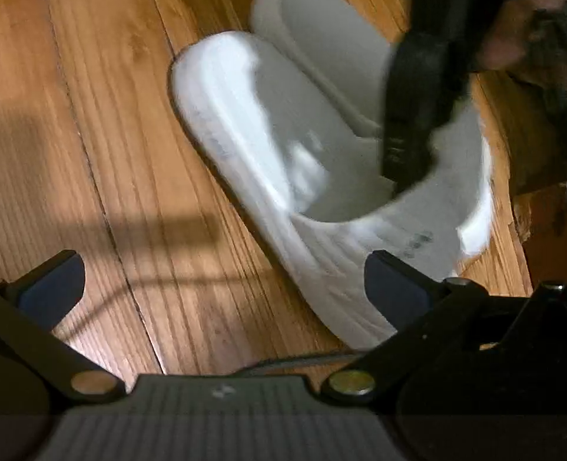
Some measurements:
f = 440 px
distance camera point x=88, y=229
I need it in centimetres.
Around 21.2 cm
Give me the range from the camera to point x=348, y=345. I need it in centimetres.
Around 29.5 cm
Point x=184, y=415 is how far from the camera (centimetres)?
Around 5.9 cm
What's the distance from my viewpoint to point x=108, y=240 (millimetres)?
Around 218 mm
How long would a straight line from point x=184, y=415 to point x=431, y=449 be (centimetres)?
Around 3.5 cm
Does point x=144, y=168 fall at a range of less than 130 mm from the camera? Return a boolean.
False
